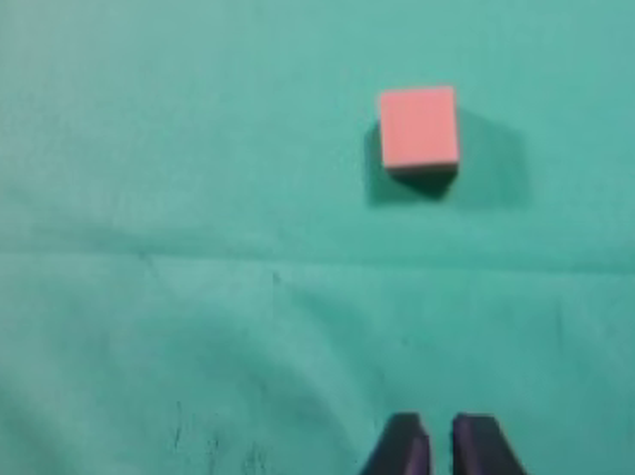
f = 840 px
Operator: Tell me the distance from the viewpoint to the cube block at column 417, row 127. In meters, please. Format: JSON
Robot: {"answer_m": 0.338}
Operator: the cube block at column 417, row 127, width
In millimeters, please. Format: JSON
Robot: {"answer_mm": 30}
